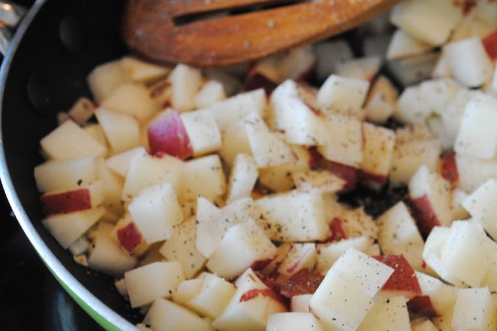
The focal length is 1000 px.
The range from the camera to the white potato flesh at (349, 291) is 0.27 metres.
